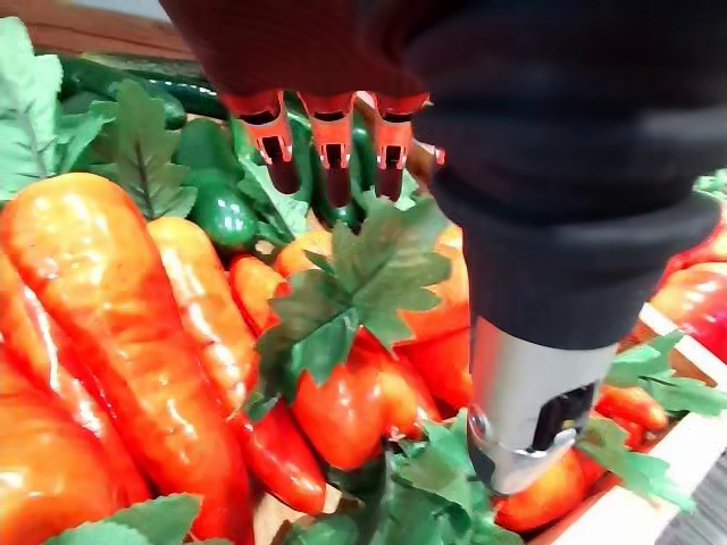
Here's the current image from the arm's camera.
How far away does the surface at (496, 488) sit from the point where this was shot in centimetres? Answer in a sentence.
I'd say 9.7 centimetres.
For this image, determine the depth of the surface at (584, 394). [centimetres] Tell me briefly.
Roughly 7.2 centimetres from the viewpoint.
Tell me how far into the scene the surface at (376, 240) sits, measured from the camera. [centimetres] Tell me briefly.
Depth: 12.3 centimetres.
